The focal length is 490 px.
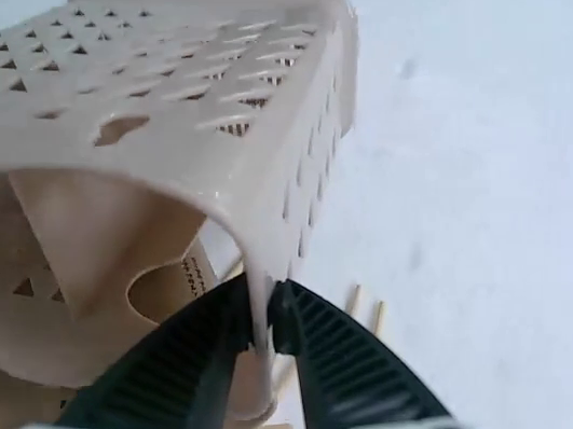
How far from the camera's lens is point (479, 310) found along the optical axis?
0.272 metres

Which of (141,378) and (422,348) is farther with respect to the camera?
(422,348)

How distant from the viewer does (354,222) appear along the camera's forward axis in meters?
0.280

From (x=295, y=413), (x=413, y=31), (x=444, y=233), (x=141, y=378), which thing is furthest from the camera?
(x=413, y=31)

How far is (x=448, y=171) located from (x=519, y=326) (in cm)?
9.8

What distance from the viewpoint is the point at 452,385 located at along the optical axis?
25.8 centimetres

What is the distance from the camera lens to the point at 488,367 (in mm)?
262

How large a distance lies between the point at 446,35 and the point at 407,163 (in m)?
0.100

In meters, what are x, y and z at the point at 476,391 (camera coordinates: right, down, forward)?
(0.102, 0.096, 0.258)

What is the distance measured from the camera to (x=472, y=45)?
0.328 meters

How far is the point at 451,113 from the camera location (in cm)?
30.9

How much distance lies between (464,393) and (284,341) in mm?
179

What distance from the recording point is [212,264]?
26.2 centimetres

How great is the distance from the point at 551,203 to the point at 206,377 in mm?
271

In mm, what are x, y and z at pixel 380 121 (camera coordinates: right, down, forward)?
(58, -58, 303)

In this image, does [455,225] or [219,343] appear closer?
[219,343]

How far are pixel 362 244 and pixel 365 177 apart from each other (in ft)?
0.136

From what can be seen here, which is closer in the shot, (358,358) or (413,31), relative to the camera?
(358,358)

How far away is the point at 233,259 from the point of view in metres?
0.264

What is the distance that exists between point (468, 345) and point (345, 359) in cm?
19.2

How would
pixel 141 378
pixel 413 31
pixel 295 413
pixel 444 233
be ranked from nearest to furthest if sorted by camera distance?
pixel 141 378 → pixel 295 413 → pixel 444 233 → pixel 413 31

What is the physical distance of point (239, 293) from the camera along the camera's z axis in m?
0.123

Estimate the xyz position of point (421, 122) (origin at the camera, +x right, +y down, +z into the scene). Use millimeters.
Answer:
(84, -58, 305)
